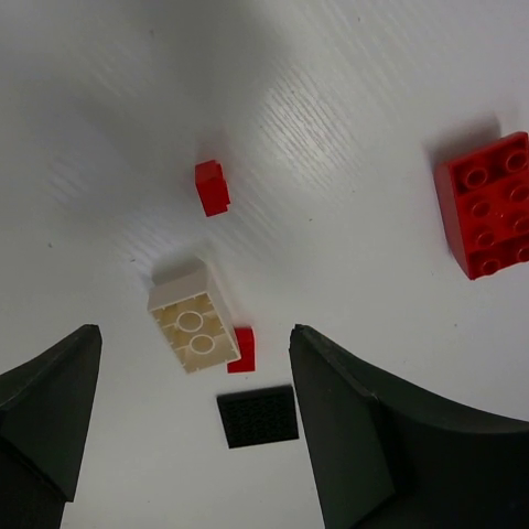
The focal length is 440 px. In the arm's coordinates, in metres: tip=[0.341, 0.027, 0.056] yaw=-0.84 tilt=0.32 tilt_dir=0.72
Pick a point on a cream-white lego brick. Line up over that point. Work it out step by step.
Cream-white lego brick: at (190, 313)
Where the gripper would land: (194, 236)
Offset right in the picture ≈ -0.003 m
Offset up in the picture ≈ -0.031 m
Picture right, in the arm's axes = (cos(yaw), sin(yaw)) = (cos(-0.84), sin(-0.84)) = (0.667, -0.745)
Picture up, in the arm's axes = (-sin(yaw), cos(yaw)) = (0.745, 0.667)
Move = offset right × picture right + offset up × picture up = -0.003 × (0.667, -0.745) + (-0.031) × (0.745, 0.667) = (-0.025, -0.018) m
Goal = tip + move = (0.341, 0.027) + (-0.025, -0.018) = (0.316, 0.009) m
Length of the move = √((-0.025)² + (-0.018)²) = 0.031 m
Lined up before the move (within 0.02 m)? 0.031 ≥ 0.02, so no
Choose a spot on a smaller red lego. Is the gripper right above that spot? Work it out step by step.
Smaller red lego: at (212, 186)
Where the gripper would land: (194, 236)
Offset right in the picture ≈ 0.007 m
Offset up in the picture ≈ 0.034 m
Picture right, in the arm's axes = (cos(yaw), sin(yaw)) = (cos(-0.84), sin(-0.84)) = (0.667, -0.745)
Picture up, in the arm's axes = (-sin(yaw), cos(yaw)) = (0.745, 0.667)
Move = offset right × picture right + offset up × picture up = 0.007 × (0.667, -0.745) + 0.034 × (0.745, 0.667) = (0.030, 0.017) m
Goal = tip + move = (0.341, 0.027) + (0.030, 0.017) = (0.371, 0.044) m
Length of the move = √(0.030² + 0.017²) = 0.034 m
Lined up (within 0.02 m)? 0.034 ≥ 0.02, so no
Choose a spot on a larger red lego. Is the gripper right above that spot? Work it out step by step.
Larger red lego: at (484, 186)
Where the gripper would land: (194, 236)
Offset right in the picture ≈ 0.123 m
Offset up in the picture ≈ 0.032 m
Picture right, in the arm's axes = (cos(yaw), sin(yaw)) = (cos(-0.84), sin(-0.84)) = (0.667, -0.745)
Picture up, in the arm's axes = (-sin(yaw), cos(yaw)) = (0.745, 0.667)
Move = offset right × picture right + offset up × picture up = 0.123 × (0.667, -0.745) + 0.032 × (0.745, 0.667) = (0.106, -0.070) m
Goal = tip + move = (0.341, 0.027) + (0.106, -0.070) = (0.447, -0.043) m
Length of the move = √(0.106² + (-0.070)²) = 0.127 m
Lined up (within 0.02 m)? 0.127 ≥ 0.02, so no
